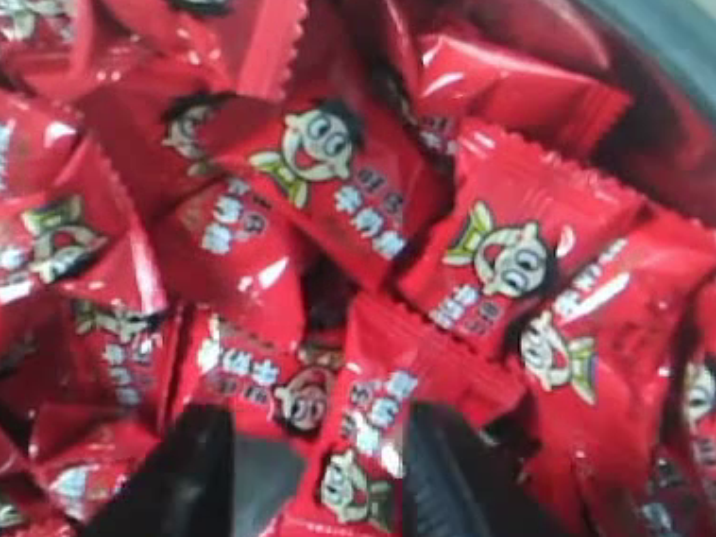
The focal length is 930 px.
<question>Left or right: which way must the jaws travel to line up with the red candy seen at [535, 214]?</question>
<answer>right</answer>
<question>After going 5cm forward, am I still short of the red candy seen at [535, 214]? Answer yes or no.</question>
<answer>no</answer>
